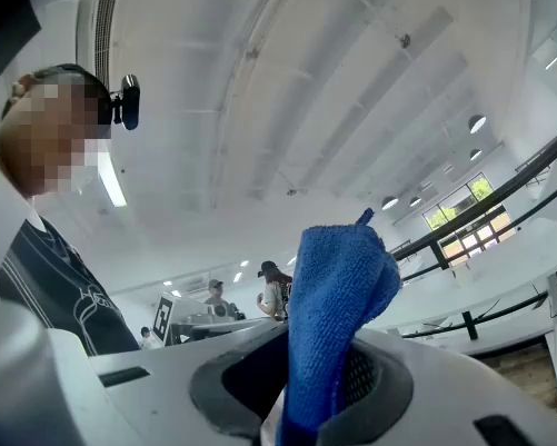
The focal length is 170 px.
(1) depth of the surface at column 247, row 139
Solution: roughly 296 centimetres
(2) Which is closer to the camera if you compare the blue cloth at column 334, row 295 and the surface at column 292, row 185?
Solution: the blue cloth at column 334, row 295
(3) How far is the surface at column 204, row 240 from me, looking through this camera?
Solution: roughly 400 centimetres
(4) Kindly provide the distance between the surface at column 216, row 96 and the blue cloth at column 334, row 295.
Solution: roughly 284 centimetres
